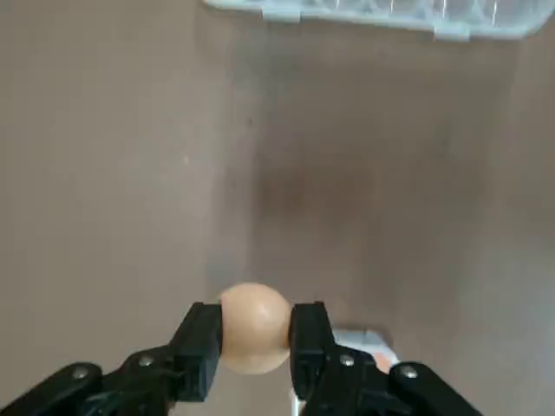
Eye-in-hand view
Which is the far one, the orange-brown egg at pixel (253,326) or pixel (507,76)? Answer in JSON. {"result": "pixel (507,76)"}
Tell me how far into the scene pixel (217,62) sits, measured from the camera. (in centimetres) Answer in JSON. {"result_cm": 29.5}
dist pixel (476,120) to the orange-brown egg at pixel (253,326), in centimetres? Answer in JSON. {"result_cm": 31.0}
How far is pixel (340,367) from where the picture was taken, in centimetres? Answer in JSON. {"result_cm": 9.5}
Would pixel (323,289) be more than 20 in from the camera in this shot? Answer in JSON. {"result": false}
